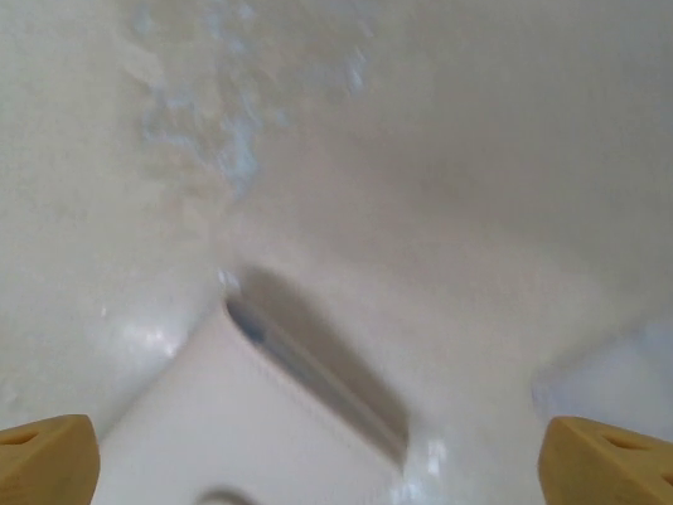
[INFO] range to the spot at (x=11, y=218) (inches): 6.8
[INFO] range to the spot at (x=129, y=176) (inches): 6.3
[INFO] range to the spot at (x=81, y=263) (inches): 6.7
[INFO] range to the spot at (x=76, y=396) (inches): 7.0
